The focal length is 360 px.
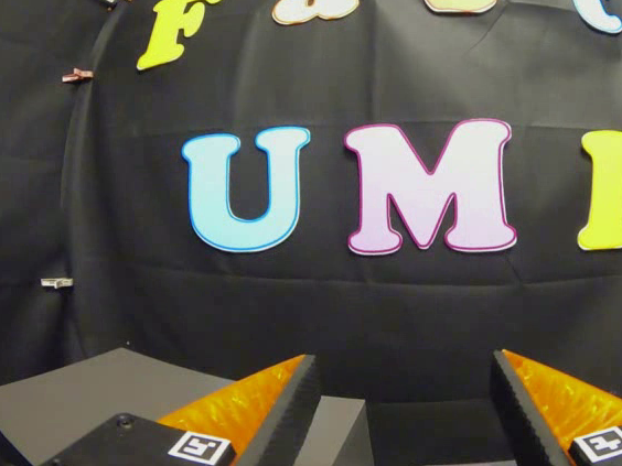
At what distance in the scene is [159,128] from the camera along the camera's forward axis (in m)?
0.995

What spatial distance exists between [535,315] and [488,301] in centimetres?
13.8

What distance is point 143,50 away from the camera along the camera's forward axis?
1.033m

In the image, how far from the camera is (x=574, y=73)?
0.649 m

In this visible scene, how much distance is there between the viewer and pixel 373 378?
84.6 cm

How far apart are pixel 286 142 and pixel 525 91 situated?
0.628 m

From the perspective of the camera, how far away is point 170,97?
0.985 metres

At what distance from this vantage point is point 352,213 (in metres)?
0.840

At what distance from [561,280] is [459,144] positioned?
467 millimetres

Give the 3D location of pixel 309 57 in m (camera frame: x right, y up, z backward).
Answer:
(-0.033, 0.533, -0.853)

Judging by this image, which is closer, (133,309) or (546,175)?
(546,175)

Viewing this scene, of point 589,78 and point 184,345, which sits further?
point 184,345

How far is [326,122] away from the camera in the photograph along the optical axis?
2.774 ft

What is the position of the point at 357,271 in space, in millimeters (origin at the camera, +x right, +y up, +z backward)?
(109, -106, -842)

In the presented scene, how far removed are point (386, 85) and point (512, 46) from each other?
0.369 m

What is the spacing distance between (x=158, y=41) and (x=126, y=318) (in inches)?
43.26

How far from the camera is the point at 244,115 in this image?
0.910 meters

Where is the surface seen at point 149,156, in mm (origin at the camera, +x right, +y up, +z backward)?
(-522, 249, -1007)

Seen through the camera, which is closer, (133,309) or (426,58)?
(426,58)

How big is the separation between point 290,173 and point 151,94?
62.1 centimetres

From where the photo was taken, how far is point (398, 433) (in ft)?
2.728
